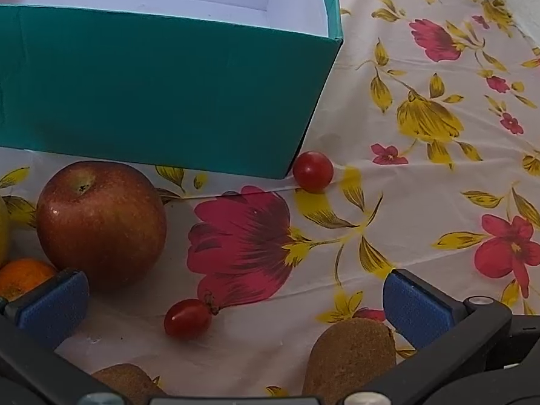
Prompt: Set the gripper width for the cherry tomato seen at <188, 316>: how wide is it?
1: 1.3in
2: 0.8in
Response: 2

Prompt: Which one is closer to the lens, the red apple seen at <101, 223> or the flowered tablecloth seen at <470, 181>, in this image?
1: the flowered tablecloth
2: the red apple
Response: 2

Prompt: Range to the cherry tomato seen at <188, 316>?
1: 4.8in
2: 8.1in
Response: 2

